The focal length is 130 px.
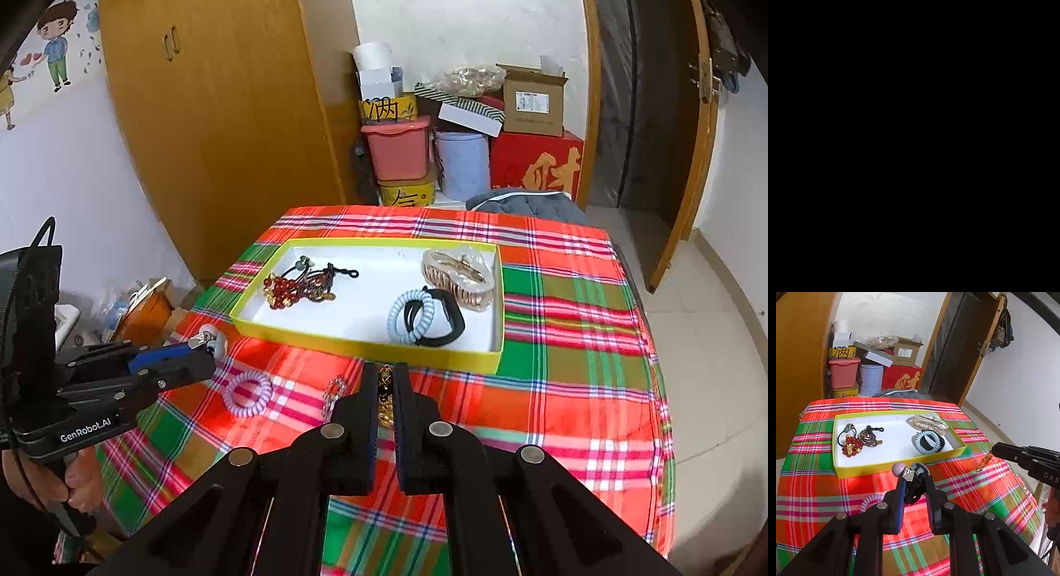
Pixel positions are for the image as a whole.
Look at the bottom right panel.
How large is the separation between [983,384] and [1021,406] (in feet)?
2.255

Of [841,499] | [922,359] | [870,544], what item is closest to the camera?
[870,544]

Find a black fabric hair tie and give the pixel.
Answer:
(916, 489)

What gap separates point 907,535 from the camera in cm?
15.4

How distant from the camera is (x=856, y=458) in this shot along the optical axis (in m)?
0.232

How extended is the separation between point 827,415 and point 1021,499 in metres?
0.587

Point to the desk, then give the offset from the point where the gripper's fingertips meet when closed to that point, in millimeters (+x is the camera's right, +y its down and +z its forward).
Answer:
(815,489), offset (-168, 41, 31)

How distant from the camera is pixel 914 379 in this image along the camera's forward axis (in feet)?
4.091

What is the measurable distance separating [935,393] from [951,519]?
220.1 cm

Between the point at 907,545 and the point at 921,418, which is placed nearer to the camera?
the point at 907,545

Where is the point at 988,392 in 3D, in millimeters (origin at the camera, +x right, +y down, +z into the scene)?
(1044, -638, 1755)

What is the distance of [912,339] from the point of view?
96.9 centimetres

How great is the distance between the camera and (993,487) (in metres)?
0.268

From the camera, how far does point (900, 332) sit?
3.200ft

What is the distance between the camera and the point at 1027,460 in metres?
0.120

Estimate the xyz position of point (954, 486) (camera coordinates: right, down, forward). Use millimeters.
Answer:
(74, 104, 246)

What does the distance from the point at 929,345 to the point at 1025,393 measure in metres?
1.311

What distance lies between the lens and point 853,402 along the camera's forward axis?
1.251 feet

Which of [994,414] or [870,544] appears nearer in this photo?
[870,544]
